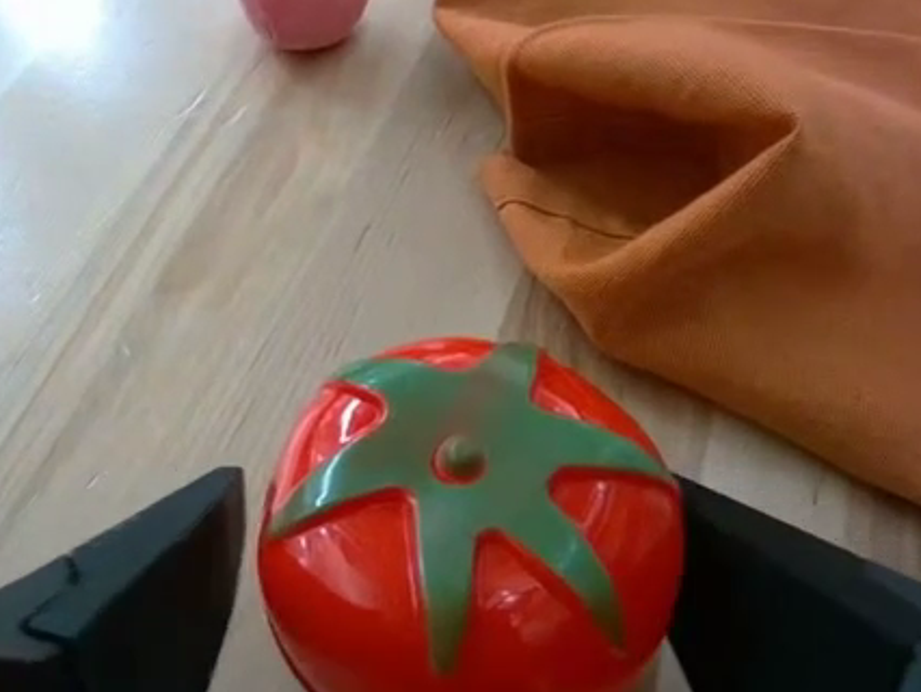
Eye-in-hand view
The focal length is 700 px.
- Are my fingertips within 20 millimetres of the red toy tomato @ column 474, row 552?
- No
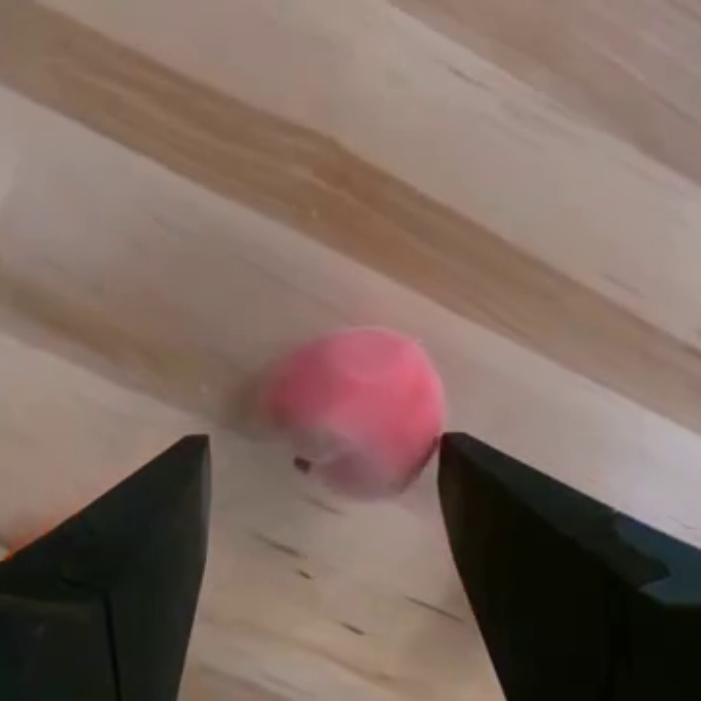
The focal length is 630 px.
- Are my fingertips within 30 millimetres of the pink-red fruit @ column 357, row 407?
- Yes
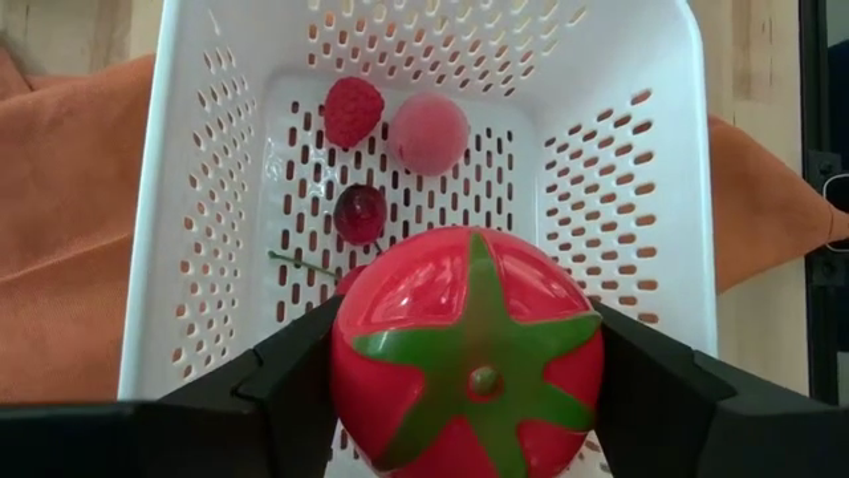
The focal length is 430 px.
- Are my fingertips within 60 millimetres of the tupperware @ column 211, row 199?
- No
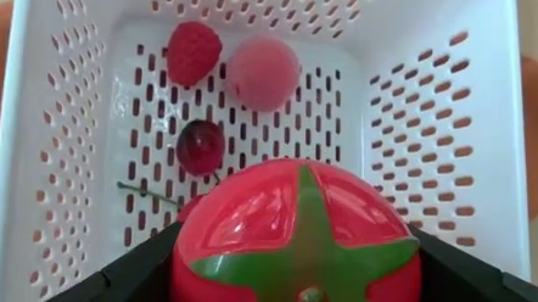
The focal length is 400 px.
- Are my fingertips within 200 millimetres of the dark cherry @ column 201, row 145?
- Yes
